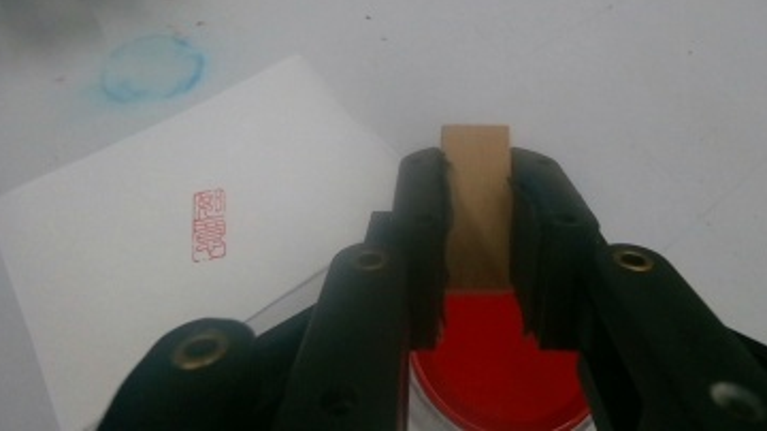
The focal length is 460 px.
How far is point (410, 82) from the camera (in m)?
0.237
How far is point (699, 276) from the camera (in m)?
0.196
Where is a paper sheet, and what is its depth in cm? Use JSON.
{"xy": [171, 233], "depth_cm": 18.9}
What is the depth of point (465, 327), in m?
0.166
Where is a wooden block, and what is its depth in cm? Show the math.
Pixel: (474, 144)
Edge pixels: (476, 126), (476, 289)
Apparent size = 289 - 126 = 163 px
True size: about 3.6 cm
Distance = focal length * true size / apparent size = 460 * 3.6 / 163 = 10.2 cm
